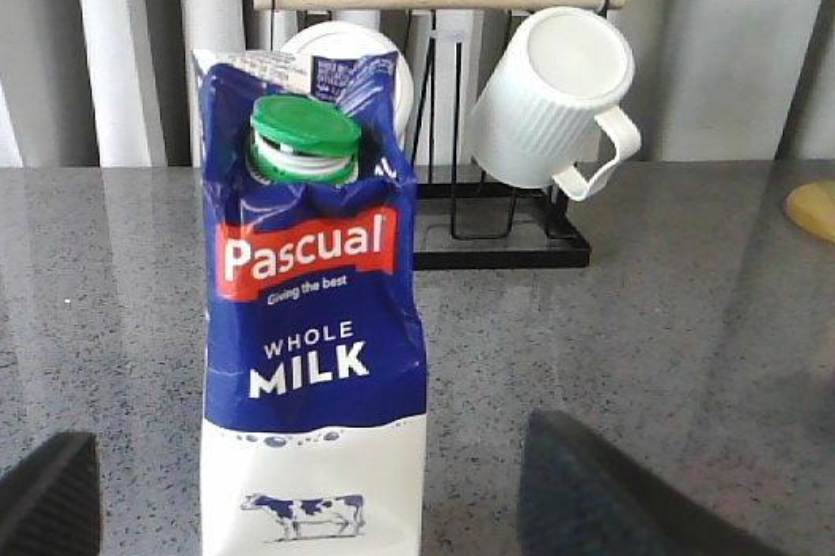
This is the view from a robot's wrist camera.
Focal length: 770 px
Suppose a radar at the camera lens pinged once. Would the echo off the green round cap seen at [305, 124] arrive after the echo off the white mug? no
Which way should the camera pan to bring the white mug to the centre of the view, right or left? right
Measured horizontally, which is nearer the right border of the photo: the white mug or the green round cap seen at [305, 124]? the white mug
